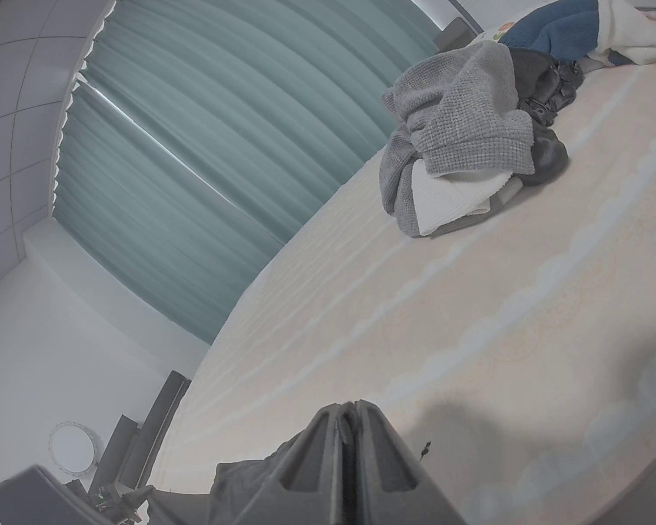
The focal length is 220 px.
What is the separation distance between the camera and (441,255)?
0.597 ft

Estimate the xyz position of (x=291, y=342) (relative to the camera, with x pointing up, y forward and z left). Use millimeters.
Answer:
(-113, 306, 52)

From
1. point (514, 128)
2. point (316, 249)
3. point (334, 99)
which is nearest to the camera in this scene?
point (514, 128)

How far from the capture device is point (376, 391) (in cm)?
13.8

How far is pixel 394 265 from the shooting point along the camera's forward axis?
9.00 inches

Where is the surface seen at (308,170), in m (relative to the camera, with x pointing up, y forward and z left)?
(0.562, 1.339, 0.124)

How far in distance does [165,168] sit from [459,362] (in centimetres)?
191.6

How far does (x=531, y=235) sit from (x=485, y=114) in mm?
90

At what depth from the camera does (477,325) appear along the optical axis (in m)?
0.112

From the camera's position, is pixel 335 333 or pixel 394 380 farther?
pixel 335 333

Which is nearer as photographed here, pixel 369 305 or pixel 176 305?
pixel 369 305

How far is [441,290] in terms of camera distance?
15.4 cm

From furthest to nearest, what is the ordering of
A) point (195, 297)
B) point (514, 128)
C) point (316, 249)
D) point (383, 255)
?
point (195, 297) > point (316, 249) > point (383, 255) > point (514, 128)

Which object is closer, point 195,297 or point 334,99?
point 334,99

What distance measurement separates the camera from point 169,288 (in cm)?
189.1

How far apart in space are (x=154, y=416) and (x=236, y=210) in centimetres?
194.9

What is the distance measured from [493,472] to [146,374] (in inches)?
104.45

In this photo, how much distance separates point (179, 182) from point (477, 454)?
1.885 m

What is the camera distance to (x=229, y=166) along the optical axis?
135.5 cm

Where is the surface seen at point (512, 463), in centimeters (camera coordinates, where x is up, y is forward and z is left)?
(-8.0, 5.1, -7.5)

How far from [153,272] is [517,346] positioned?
96.09 inches

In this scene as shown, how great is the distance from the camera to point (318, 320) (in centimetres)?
28.5

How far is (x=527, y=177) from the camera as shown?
0.134 m
